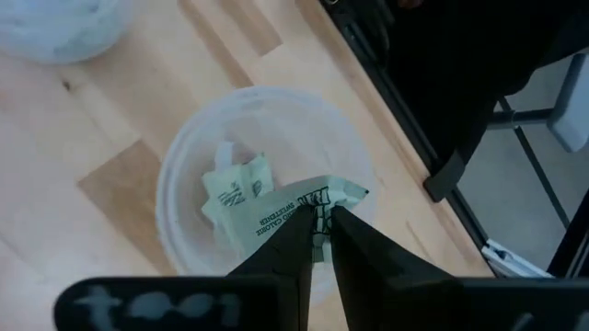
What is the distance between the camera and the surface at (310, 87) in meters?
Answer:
Approx. 0.249 metres.
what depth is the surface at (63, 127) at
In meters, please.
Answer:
Approx. 0.177 metres.
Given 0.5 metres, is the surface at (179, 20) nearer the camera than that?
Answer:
Yes.
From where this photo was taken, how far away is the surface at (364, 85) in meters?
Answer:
Approx. 0.273 metres.
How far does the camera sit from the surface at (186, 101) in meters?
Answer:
Approx. 0.207 metres.
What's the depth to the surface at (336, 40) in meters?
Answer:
Approx. 0.262 metres.
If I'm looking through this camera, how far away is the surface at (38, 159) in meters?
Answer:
Approx. 0.171 metres.
